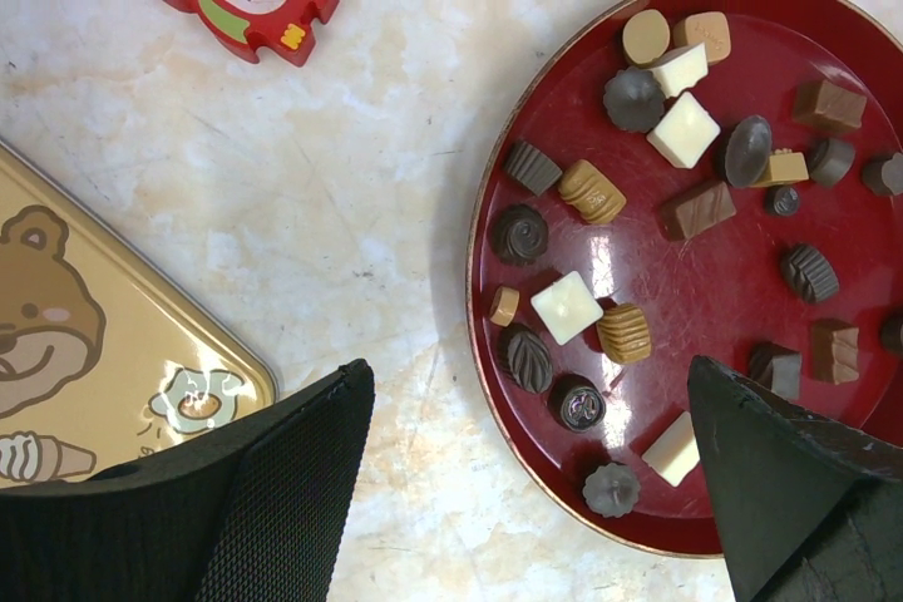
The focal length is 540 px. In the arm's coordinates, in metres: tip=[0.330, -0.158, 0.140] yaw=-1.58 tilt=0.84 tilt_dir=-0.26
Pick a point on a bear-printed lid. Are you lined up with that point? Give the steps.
Bear-printed lid: at (121, 373)
Spot straight below the gripper: (470, 331)
Offset right in the image ≈ -0.143 m
Offset up in the image ≈ -0.015 m
Image right, in the arm's axes = (cos(yaw), sin(yaw)) = (cos(-1.58), sin(-1.58)) = (-0.009, -1.000)
Image up, in the arm's axes = (-sin(yaw), cos(yaw)) = (1.000, -0.009)
Move = offset right × image right + offset up × image up = -0.143 × (-0.009, -1.000) + (-0.015) × (1.000, -0.009) = (-0.014, 0.143) m
Goal = tip + move = (0.330, -0.158) + (-0.014, 0.143) = (0.316, -0.015) m
Length of the move = √((-0.014)² + 0.143²) = 0.144 m
Lined up (within 0.02 m)? 0.144 ≥ 0.02, so no
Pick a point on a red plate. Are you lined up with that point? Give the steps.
Red plate: at (704, 285)
Spot straight below the gripper: (470, 331)
Offset right in the image ≈ 0.133 m
Offset up in the image ≈ 0.019 m
Image right, in the arm's axes = (cos(yaw), sin(yaw)) = (cos(-1.58), sin(-1.58)) = (-0.009, -1.000)
Image up, in the arm's axes = (-sin(yaw), cos(yaw)) = (1.000, -0.009)
Move = offset right × image right + offset up × image up = 0.133 × (-0.009, -1.000) + 0.019 × (1.000, -0.009) = (0.018, -0.133) m
Goal = tip + move = (0.330, -0.158) + (0.018, -0.133) = (0.348, -0.291) m
Length of the move = √(0.018² + (-0.133)²) = 0.134 m
Lined up (within 0.02 m)? 0.134 ≥ 0.02, so no
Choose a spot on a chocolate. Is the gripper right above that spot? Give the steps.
Chocolate: at (519, 228)
Spot straight below the gripper: (470, 331)
Offset right in the image ≈ 0.024 m
Offset up in the image ≈ 0.046 m
Image right, in the arm's axes = (cos(yaw), sin(yaw)) = (cos(-1.58), sin(-1.58)) = (-0.009, -1.000)
Image up, in the arm's axes = (-sin(yaw), cos(yaw)) = (1.000, -0.009)
Move = offset right × image right + offset up × image up = 0.024 × (-0.009, -1.000) + 0.046 × (1.000, -0.009) = (0.046, -0.024) m
Goal = tip + move = (0.330, -0.158) + (0.046, -0.024) = (0.376, -0.182) m
Length of the move = √(0.046² + (-0.024)²) = 0.052 m
Lined up (within 0.02 m)? 0.052 ≥ 0.02, so no
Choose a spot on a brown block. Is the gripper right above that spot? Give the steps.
Brown block: at (700, 207)
Spot straight below the gripper: (470, 331)
Offset right in the image ≈ 0.118 m
Offset up in the image ≈ 0.059 m
Image right, in the arm's axes = (cos(yaw), sin(yaw)) = (cos(-1.58), sin(-1.58)) = (-0.009, -1.000)
Image up, in the arm's axes = (-sin(yaw), cos(yaw)) = (1.000, -0.009)
Move = offset right × image right + offset up × image up = 0.118 × (-0.009, -1.000) + 0.059 × (1.000, -0.009) = (0.058, -0.119) m
Goal = tip + move = (0.330, -0.158) + (0.058, -0.119) = (0.388, -0.277) m
Length of the move = √(0.058² + (-0.119)²) = 0.132 m
Lined up (within 0.02 m)? 0.132 ≥ 0.02, so no
